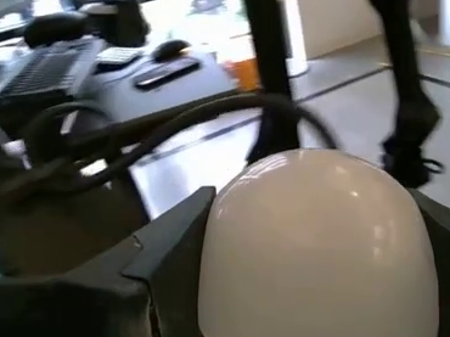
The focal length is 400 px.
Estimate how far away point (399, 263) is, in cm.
8.1
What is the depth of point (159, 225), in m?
0.08
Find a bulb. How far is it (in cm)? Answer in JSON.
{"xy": [319, 284], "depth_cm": 7.8}
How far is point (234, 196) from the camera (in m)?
0.09
